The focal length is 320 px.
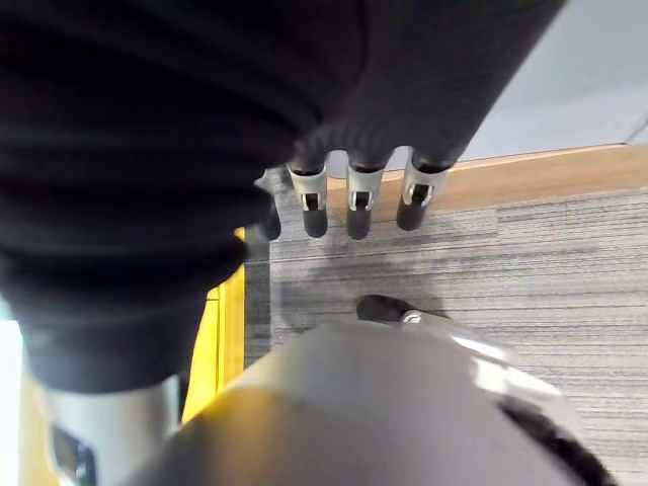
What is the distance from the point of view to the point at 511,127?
1.148 ft

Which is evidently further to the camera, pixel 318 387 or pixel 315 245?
pixel 315 245

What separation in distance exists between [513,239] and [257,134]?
0.589 meters

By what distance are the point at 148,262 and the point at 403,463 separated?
91 millimetres

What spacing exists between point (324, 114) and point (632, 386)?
0.659 m

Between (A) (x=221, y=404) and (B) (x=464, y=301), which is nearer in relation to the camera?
(A) (x=221, y=404)

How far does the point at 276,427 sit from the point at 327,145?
0.083m

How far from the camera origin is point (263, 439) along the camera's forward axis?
80 millimetres

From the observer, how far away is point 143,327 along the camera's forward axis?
0.223ft

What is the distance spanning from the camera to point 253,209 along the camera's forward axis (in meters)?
0.075

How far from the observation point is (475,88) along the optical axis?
0.073 meters

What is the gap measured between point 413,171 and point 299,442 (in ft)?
0.331

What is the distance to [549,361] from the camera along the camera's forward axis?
51.2cm

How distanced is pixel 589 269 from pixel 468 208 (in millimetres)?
201

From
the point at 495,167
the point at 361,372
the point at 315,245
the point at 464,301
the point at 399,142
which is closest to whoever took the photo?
the point at 399,142

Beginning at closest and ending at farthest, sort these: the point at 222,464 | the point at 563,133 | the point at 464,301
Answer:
the point at 222,464 < the point at 563,133 < the point at 464,301

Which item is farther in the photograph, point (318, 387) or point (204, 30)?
point (318, 387)

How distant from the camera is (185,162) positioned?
0.059 metres

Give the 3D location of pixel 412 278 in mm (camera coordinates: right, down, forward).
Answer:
(191, 38, 593)

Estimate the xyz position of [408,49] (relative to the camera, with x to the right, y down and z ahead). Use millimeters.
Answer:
(19, -39, 60)

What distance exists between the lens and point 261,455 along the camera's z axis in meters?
0.077

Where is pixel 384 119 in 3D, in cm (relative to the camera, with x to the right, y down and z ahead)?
(2.0, -3.6, 8.4)

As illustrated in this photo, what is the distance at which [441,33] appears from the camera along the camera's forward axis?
0.058m
